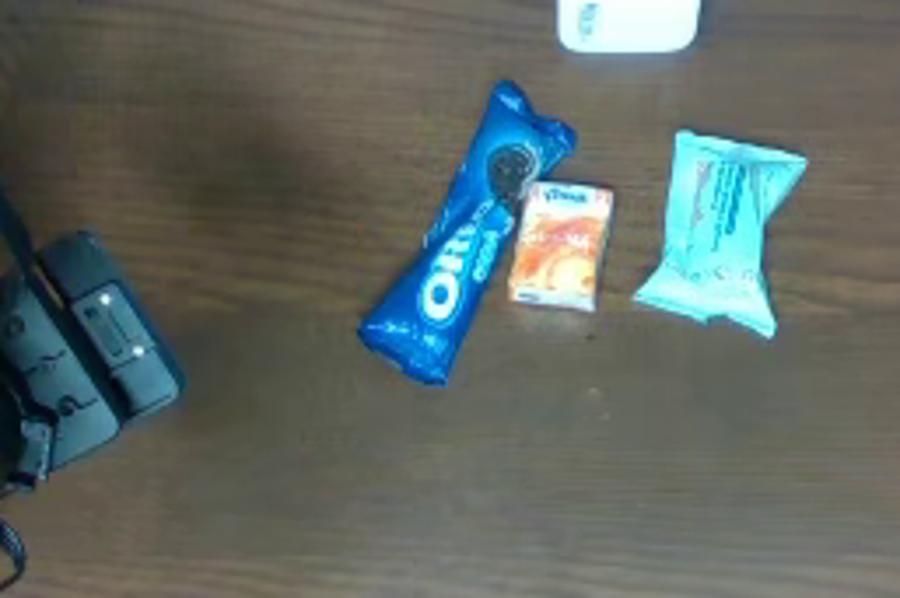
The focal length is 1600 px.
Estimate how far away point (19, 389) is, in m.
0.531
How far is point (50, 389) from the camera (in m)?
0.537
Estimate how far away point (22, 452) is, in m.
0.537
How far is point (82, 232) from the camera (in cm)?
55.0
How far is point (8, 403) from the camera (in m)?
0.518
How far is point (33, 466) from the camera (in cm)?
54.4
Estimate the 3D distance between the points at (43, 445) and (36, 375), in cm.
2.5
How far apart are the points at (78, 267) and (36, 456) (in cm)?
6.7
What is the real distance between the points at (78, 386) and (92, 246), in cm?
5.1
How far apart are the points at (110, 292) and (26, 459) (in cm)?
6.4
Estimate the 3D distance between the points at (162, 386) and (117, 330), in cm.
2.5
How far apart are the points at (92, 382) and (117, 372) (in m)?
0.021
